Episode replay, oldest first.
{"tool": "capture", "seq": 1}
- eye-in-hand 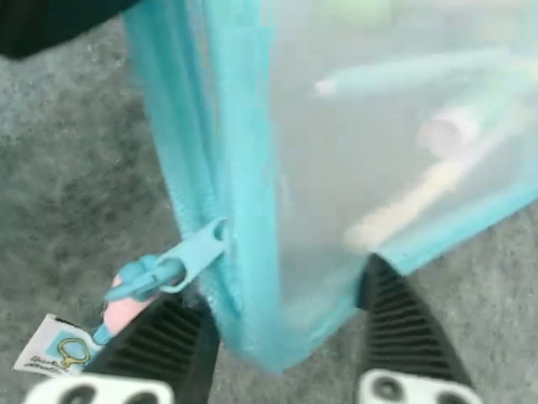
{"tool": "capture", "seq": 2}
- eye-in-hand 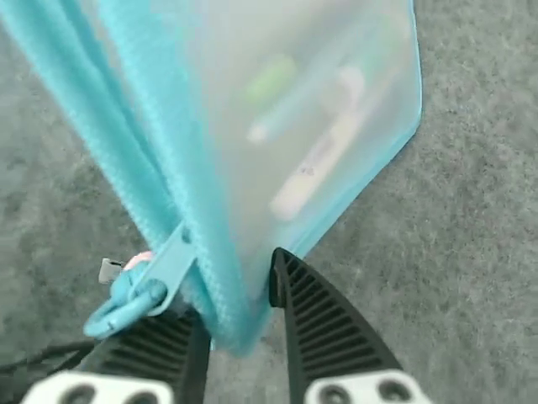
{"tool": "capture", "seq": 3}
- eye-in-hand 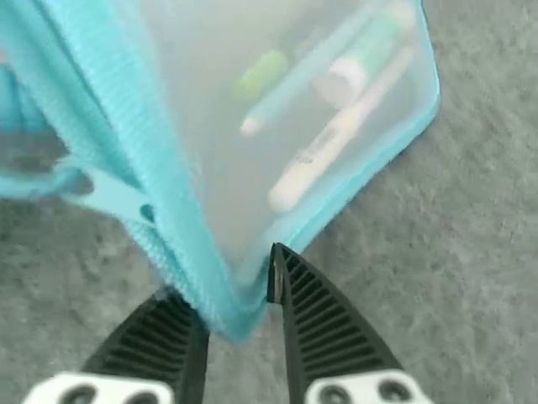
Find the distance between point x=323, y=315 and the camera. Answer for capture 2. About 0.097 meters from the camera.
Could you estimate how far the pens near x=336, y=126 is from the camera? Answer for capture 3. Close to 0.175 meters.
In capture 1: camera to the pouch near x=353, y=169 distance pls About 0.166 meters from the camera.
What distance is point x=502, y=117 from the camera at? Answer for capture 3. About 0.238 meters from the camera.
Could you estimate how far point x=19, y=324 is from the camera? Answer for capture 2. Looks like 0.199 meters.
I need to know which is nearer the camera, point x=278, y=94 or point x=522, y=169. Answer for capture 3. Point x=278, y=94 sits closer.
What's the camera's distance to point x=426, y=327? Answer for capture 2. It's roughly 0.225 meters from the lens.
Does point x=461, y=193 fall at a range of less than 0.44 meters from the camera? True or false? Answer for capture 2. True
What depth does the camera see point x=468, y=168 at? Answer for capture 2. About 0.240 meters.
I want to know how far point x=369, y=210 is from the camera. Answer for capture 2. That's 0.229 meters.
